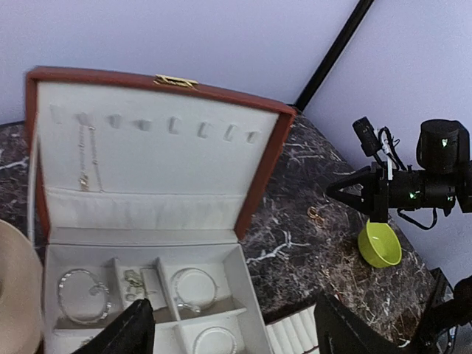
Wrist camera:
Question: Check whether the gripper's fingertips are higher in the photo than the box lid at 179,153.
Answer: no

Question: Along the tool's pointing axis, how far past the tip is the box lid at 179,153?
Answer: about 6.2 in

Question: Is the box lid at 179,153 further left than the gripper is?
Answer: yes

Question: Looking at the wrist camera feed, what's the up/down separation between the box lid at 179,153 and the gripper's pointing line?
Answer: up 0.6 in

